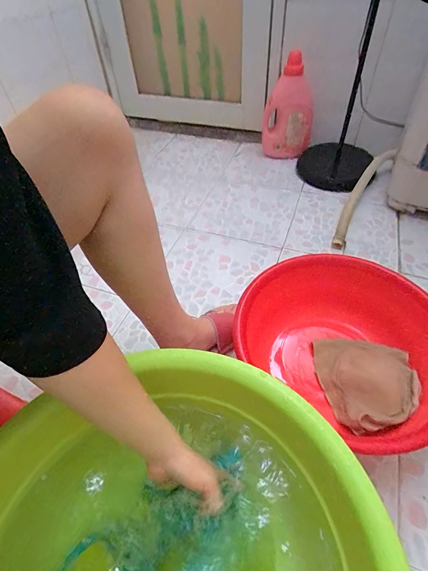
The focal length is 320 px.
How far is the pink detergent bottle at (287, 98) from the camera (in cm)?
105.8
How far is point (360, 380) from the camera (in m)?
0.58
